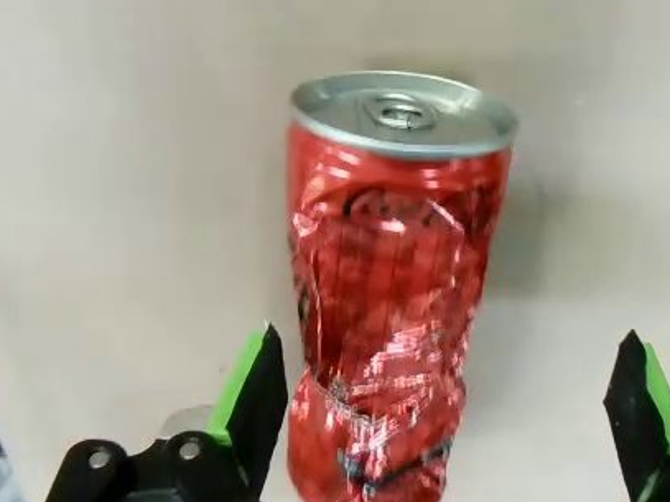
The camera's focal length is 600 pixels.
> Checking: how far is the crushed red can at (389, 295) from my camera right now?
~122 millimetres
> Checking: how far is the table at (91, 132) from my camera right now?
~156 millimetres
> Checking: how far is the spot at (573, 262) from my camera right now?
~160 millimetres
